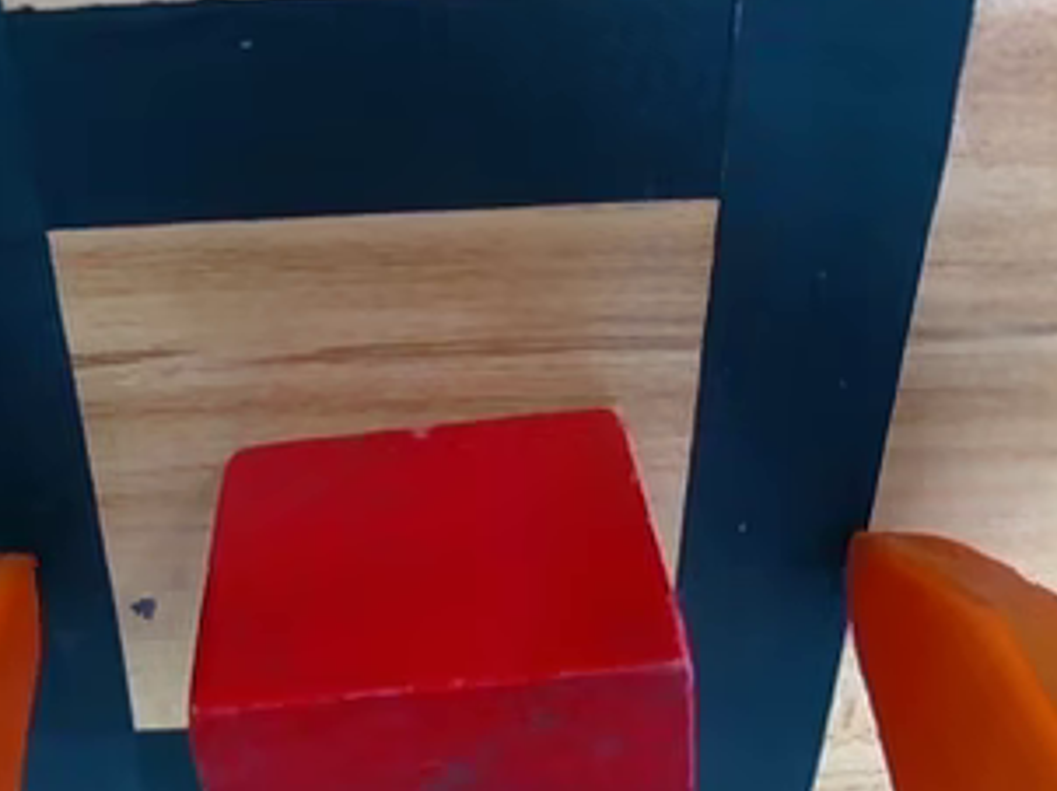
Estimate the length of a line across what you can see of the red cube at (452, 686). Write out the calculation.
Actual size ≈ 3.9 cm
Edges: (189, 700), (688, 674)
Size in pixels = √((688 − 189)² + (700 − 674)²) = 500 px
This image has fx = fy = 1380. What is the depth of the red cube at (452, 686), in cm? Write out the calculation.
Depth = focal length × actual size / size in pixels = 1380 × 3.9 / 500 = 10.8 cm
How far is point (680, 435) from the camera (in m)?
0.140
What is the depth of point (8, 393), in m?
0.138
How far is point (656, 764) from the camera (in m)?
0.113
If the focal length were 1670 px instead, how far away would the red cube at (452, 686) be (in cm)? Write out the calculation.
Depth = focal length × actual size / size in pixels = 1670 × 3.9 / 500 = 13.0 cm
